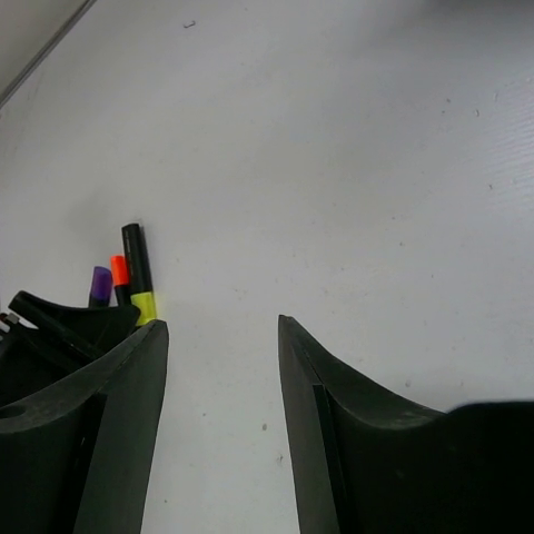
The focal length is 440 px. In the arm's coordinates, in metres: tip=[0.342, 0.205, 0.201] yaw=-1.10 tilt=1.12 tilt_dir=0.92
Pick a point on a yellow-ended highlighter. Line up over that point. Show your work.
Yellow-ended highlighter: at (132, 236)
Spot straight below the gripper: (417, 312)
Offset right in the picture ≈ -0.273 m
Offset up in the picture ≈ 0.077 m
Picture right, in the arm's axes = (cos(yaw), sin(yaw)) = (cos(-1.10), sin(-1.10)) = (0.454, -0.891)
Picture up, in the arm's axes = (-sin(yaw), cos(yaw)) = (0.891, 0.454)
Move = offset right · picture right + offset up · picture up = -0.273 · (0.454, -0.891) + 0.077 · (0.891, 0.454) = (-0.055, 0.278) m
Goal = tip + move = (0.342, 0.205) + (-0.055, 0.278) = (0.287, 0.483) m
Length of the move = √((-0.055)² + 0.278²) = 0.283 m
Already lined up (within 0.02 m)? 0.283 ≥ 0.02, so no
